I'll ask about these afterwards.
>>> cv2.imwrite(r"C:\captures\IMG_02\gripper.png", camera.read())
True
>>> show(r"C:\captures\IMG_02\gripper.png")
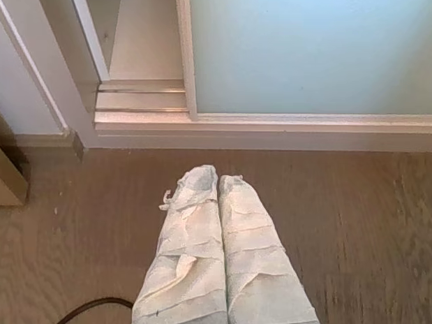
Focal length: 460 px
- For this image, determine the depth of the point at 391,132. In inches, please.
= 31.8
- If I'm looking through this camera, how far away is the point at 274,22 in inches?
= 24.1
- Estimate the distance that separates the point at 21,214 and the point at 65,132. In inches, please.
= 6.5
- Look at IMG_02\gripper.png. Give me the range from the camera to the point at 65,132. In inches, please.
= 30.3
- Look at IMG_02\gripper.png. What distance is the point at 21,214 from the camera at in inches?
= 30.2
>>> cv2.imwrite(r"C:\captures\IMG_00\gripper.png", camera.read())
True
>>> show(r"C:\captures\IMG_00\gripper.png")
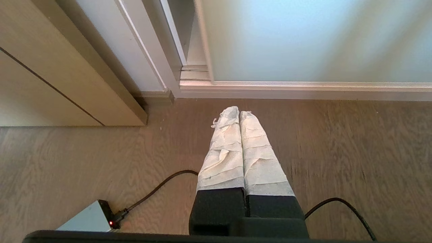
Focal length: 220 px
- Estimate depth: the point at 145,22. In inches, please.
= 20.7
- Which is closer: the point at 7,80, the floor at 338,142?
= point at 7,80
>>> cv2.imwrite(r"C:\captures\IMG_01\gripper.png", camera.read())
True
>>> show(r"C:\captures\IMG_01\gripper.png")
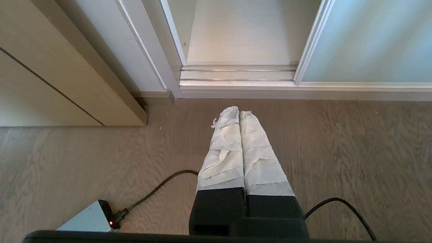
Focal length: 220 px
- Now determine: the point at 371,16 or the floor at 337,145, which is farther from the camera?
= floor at 337,145
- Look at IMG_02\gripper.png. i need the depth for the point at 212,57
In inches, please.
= 26.2
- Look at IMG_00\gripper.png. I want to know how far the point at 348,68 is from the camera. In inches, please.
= 26.7
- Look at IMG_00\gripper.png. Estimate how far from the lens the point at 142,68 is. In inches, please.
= 26.3
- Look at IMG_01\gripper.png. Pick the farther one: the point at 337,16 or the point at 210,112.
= point at 210,112
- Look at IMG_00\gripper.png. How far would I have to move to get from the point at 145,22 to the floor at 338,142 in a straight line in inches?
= 27.1
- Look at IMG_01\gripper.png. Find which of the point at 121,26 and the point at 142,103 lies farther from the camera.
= point at 142,103
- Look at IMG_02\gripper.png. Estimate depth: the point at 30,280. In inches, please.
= 27.9
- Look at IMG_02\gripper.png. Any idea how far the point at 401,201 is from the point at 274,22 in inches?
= 15.5
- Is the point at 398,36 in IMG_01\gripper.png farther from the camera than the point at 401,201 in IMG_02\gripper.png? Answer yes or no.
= No.
